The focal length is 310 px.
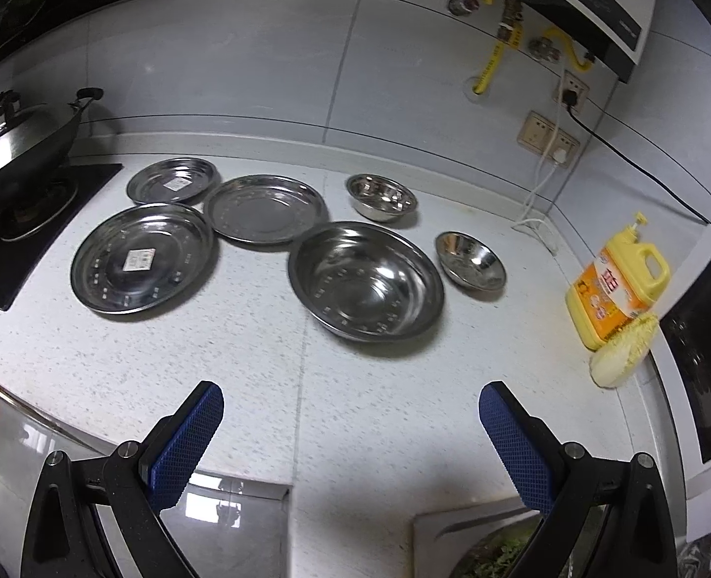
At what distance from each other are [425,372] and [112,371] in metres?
0.326

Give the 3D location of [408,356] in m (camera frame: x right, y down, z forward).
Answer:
(0.058, 0.073, 0.320)

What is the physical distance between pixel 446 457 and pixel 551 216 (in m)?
0.658

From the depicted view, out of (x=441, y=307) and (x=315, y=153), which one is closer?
(x=441, y=307)

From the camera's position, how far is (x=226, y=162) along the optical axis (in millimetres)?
516

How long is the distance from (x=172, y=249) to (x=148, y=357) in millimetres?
158

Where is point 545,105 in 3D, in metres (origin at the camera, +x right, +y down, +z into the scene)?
(0.394, -0.380, 0.449)

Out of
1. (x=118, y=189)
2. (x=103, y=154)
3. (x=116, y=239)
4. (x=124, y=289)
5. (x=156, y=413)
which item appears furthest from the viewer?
(x=103, y=154)

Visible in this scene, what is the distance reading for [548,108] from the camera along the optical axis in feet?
1.479

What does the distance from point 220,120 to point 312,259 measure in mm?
394

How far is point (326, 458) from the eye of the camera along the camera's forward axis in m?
0.227

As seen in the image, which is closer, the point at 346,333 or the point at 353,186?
the point at 346,333

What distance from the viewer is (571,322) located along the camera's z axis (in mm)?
448

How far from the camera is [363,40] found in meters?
0.392

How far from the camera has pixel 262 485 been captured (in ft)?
0.648

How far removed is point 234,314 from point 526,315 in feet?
1.361

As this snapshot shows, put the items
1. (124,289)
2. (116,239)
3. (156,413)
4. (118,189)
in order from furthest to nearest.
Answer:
(118,189) > (116,239) > (124,289) > (156,413)

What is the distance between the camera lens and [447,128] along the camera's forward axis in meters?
0.517

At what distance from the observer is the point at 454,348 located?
0.343 m

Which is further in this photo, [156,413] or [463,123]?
[463,123]

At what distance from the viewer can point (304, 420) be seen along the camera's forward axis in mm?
246

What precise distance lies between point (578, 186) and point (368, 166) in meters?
0.497

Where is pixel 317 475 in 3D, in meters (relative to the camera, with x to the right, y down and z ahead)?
(-0.031, 0.154, 0.215)
